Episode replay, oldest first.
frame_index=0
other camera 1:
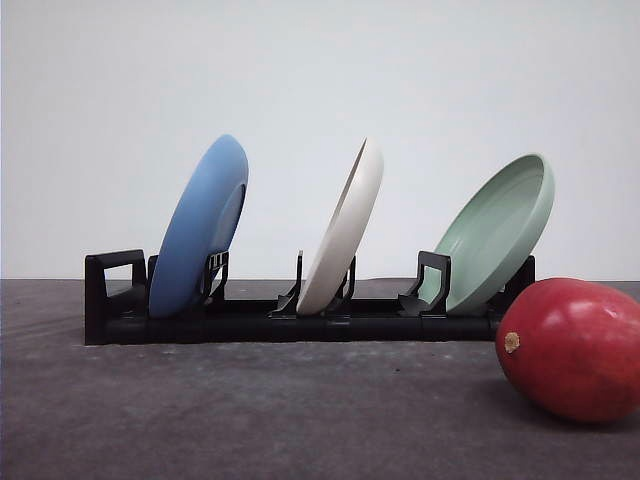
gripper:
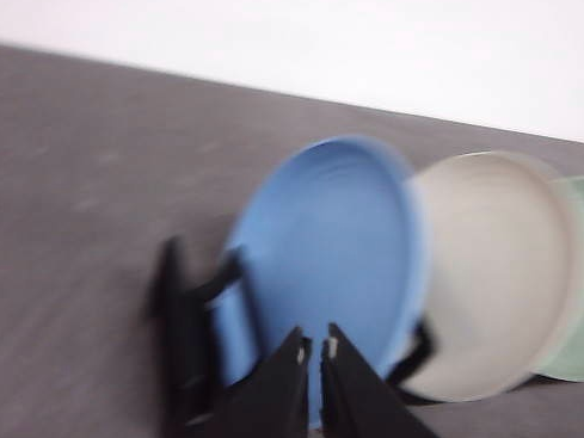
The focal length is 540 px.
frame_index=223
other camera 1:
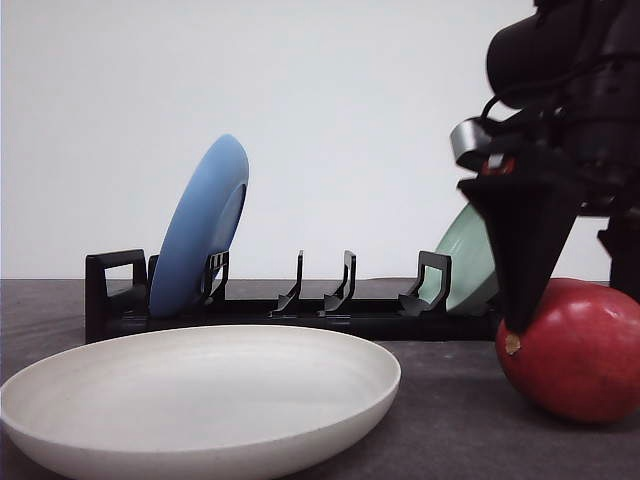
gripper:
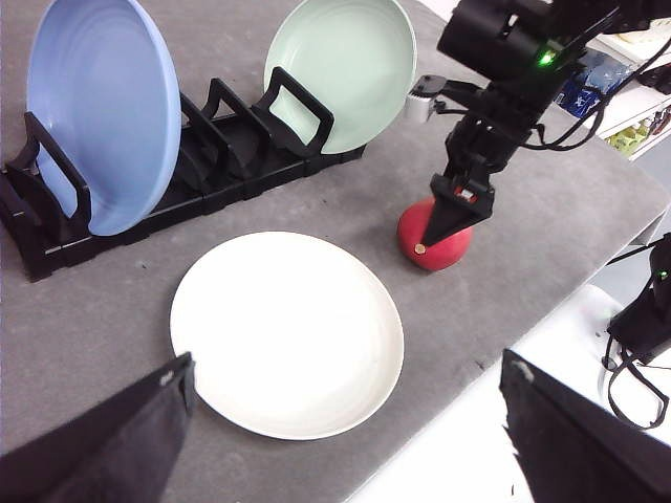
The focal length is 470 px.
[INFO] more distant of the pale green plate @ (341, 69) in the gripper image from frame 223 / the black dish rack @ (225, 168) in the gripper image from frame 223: The pale green plate
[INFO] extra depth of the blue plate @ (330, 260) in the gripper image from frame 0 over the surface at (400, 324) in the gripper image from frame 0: 4 inches
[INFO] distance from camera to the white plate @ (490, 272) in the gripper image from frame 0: 18 inches
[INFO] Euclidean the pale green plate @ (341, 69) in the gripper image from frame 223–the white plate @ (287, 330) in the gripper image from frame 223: 14 inches
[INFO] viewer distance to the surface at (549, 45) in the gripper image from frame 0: 33 inches
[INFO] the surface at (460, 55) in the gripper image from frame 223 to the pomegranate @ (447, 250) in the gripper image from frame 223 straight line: 8 inches
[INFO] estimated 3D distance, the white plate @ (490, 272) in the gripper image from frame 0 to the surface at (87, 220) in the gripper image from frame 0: 14 inches
